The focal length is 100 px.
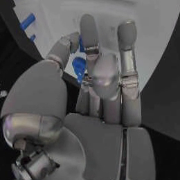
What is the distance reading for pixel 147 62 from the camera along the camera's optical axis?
0.132 m

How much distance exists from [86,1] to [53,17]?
81mm

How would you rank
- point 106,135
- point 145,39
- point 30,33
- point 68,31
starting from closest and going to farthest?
point 106,135 < point 145,39 < point 68,31 < point 30,33

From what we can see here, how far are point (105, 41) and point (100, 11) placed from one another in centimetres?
3.9

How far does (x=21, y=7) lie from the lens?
0.153 metres

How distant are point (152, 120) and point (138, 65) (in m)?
0.190

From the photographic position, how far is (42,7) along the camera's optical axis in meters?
0.135

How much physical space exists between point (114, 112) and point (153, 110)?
199 millimetres

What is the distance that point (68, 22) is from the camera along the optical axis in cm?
13.7

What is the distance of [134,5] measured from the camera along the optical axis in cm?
8.4

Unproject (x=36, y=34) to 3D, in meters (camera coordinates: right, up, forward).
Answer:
(-0.139, 0.114, 0.202)

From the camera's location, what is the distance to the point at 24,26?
145 mm

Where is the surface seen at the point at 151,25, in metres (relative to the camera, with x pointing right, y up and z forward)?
(0.078, 0.057, 0.092)

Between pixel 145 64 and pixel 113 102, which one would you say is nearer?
pixel 113 102

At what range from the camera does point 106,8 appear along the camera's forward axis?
9.7 cm

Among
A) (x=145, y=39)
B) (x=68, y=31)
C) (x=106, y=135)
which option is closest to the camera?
(x=106, y=135)

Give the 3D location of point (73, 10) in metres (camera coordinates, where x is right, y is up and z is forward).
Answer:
(-0.022, 0.093, 0.116)

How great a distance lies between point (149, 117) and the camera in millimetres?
259

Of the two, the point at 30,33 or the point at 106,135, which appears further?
the point at 30,33

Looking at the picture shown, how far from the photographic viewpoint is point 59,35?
6.84 inches

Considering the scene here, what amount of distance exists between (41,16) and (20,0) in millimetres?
83

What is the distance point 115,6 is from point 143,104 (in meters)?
0.205

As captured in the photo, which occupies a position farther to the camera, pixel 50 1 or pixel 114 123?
pixel 50 1
